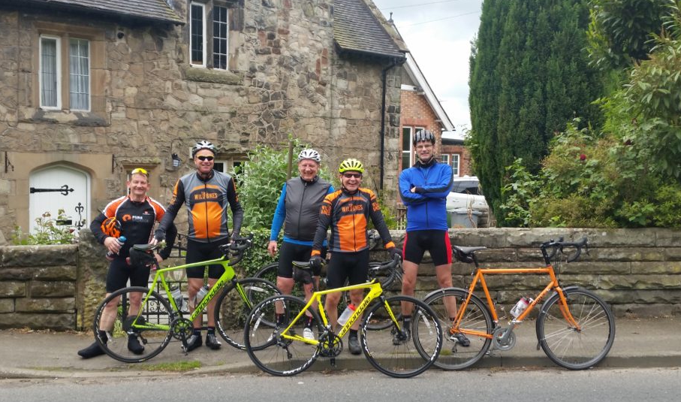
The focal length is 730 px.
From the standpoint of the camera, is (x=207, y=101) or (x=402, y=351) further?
(x=207, y=101)

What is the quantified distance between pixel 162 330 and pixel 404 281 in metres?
2.43

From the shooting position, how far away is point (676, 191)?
8561 millimetres

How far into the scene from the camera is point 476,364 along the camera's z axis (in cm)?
692

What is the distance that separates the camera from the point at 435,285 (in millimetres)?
8375

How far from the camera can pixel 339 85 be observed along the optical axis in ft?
58.3

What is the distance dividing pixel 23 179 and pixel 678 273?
11344mm

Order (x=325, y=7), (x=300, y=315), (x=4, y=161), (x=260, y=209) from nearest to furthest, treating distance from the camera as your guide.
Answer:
(x=300, y=315)
(x=260, y=209)
(x=4, y=161)
(x=325, y=7)

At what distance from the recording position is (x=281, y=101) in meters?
16.7

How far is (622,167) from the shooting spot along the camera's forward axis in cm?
886

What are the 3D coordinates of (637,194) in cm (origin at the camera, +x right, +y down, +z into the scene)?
(363, -7, 879)

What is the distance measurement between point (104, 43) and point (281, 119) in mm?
4163

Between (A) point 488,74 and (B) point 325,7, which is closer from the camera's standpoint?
(A) point 488,74

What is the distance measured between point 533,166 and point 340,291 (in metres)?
7.25

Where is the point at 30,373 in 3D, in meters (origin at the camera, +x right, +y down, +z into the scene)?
(-2.78, 1.55, 6.59)

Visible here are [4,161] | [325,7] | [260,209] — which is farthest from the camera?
[325,7]

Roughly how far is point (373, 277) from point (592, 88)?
682 centimetres

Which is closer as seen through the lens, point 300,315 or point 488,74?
point 300,315

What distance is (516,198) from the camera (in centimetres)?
1144

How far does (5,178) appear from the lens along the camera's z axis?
13639 mm

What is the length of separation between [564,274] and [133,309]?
483 cm

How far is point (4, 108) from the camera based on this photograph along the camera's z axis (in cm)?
1353

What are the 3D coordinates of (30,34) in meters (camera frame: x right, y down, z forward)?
(-5.77, -3.09, 13.70)
